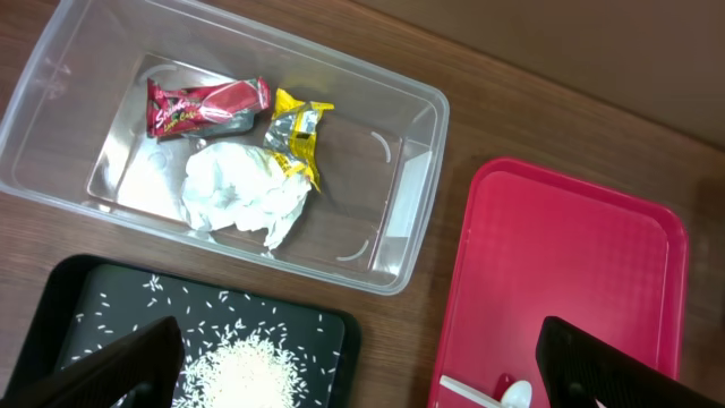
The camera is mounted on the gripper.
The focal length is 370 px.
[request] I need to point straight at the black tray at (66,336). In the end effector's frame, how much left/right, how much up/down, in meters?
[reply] Shift 0.270 m left and 0.181 m down.
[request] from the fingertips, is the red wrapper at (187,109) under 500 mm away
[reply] Yes.
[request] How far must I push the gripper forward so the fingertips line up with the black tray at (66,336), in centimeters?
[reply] Around 17.3 cm forward.
